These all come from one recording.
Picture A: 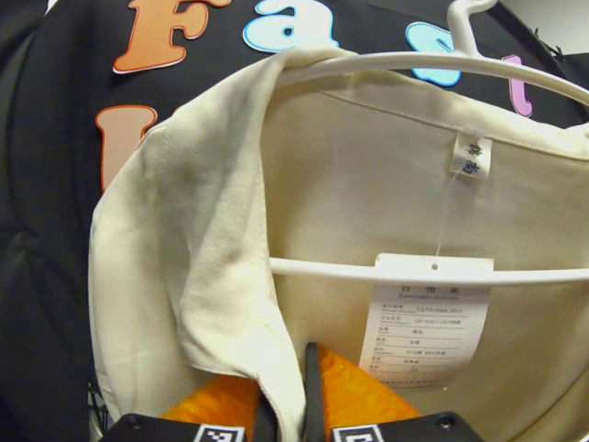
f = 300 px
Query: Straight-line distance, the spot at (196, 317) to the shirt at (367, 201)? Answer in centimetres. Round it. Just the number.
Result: 8
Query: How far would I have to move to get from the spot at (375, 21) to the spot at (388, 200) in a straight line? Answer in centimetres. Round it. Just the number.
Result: 79
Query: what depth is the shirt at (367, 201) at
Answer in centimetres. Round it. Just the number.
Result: 12
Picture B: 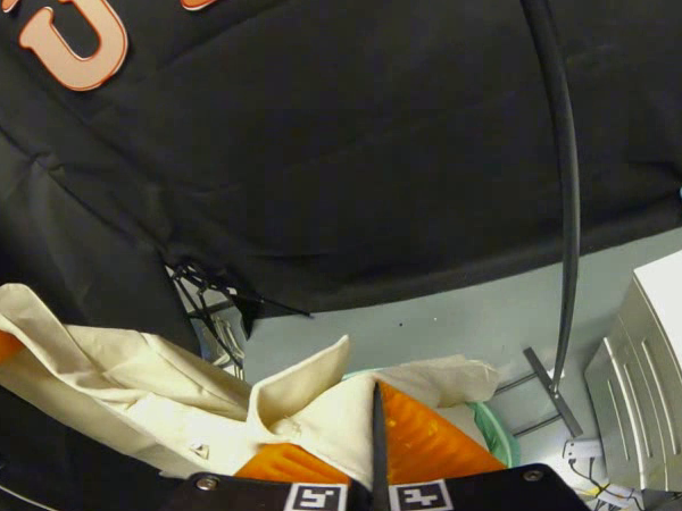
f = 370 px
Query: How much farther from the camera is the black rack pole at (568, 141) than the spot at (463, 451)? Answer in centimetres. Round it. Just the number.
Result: 14
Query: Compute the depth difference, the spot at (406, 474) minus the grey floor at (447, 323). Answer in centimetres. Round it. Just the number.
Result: -99
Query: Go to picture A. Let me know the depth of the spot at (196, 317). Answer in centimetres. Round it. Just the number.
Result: 9
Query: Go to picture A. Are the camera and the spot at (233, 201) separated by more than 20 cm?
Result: no
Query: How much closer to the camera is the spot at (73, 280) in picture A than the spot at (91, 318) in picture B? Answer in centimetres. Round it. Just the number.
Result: 23
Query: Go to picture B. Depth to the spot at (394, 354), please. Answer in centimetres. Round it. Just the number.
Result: 108
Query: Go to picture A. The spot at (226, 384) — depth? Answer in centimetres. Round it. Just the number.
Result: 10
